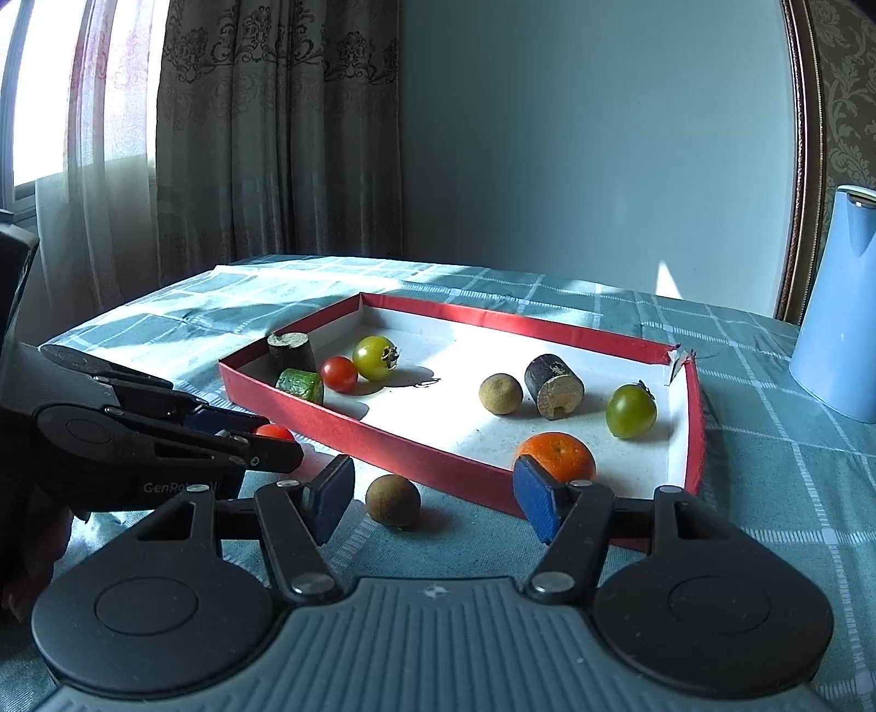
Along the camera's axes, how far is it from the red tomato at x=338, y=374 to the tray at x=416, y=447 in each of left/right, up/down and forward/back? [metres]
Right by 0.061 m; down by 0.034 m; back by 0.093 m
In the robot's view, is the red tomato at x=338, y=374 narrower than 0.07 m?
Yes
